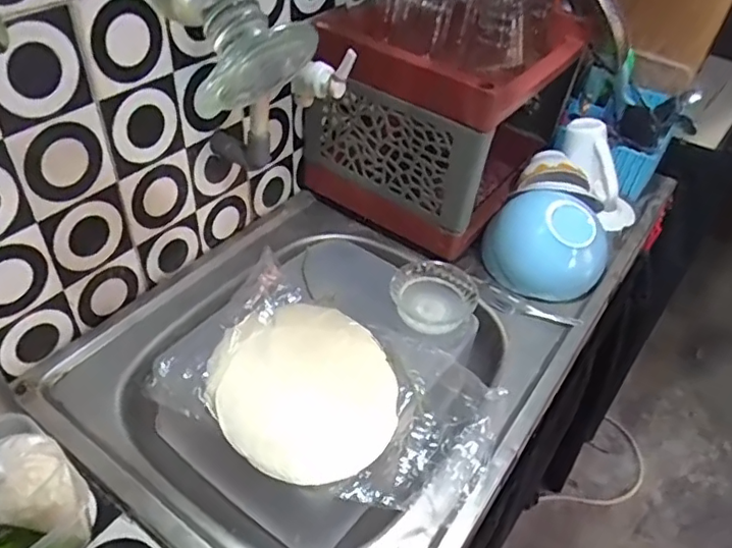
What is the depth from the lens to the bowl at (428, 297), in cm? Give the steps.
Edges: (390, 296), (479, 296)
Physical size across the view ≈ 11.5 cm
Size in pixels = 479 - 390 = 89 px
Focal length ≈ 590 px
Depth = focal length * physical size / size in pixels = 590 * 11.5 / 89 = 76.2 cm
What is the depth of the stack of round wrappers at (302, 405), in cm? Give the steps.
Edges: (207, 390), (399, 390)
Physical size across the view ≈ 21.4 cm
Size in pixels = 399 - 207 = 192 px
Depth = focal length * physical size / size in pixels = 590 * 21.4 / 192 = 65.8 cm
